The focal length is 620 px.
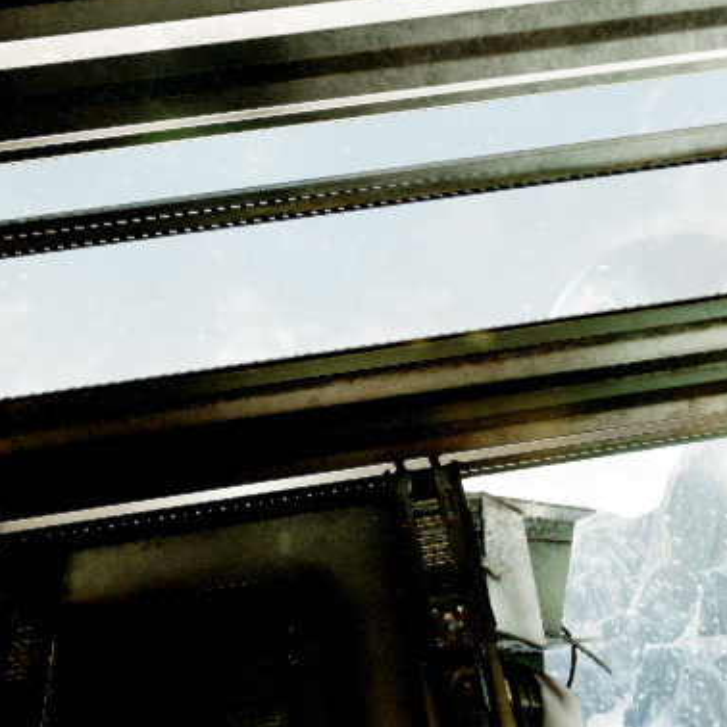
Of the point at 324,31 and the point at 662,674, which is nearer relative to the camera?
the point at 324,31

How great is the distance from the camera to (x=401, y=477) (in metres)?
2.66

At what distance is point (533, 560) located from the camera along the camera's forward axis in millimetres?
3360

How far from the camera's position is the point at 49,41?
1757mm

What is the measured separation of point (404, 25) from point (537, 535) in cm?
270

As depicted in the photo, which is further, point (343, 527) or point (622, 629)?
point (622, 629)

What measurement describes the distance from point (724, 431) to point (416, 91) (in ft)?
6.77

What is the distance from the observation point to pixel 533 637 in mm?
2833

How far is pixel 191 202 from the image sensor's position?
239 cm

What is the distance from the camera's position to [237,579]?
103 inches

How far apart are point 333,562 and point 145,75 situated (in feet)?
6.47

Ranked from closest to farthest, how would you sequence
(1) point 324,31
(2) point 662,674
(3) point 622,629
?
(1) point 324,31
(2) point 662,674
(3) point 622,629

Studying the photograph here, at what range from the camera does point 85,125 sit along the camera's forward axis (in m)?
2.03

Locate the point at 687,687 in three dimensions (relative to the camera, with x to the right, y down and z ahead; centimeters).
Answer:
(1957, 1926, 3954)

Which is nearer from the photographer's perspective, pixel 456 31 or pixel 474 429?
pixel 456 31

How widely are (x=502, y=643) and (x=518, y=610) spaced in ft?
0.59

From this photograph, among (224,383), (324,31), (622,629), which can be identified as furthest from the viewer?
(622,629)

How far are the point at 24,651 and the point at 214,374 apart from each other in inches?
51.1

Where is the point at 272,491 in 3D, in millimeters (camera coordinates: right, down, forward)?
(-398, 542, 2768)

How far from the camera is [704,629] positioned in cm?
4602

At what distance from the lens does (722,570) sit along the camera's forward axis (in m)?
47.3

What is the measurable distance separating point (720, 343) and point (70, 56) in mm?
2774

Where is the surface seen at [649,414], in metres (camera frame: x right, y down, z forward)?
(1.27, 0.21, 2.78)
